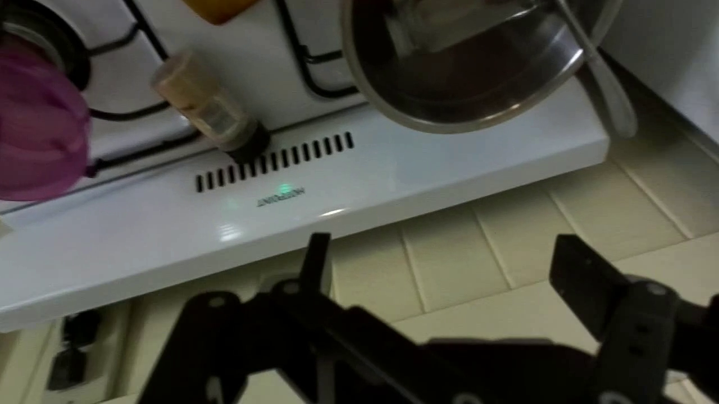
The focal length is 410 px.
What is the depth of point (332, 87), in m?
0.403
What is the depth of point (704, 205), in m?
0.389
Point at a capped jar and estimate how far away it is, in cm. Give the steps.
Location: (213, 103)
Opposite edges: (195, 127), (229, 90)
Span in the image = √((229 − 195)² + (127 − 90)²) = 50 px
Actual span ≈ 4.2 cm
Distance from the camera = focal length × actual span / span in the image = 410 × 4.2 / 50 = 34.4 cm
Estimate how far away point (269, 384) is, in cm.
38.5
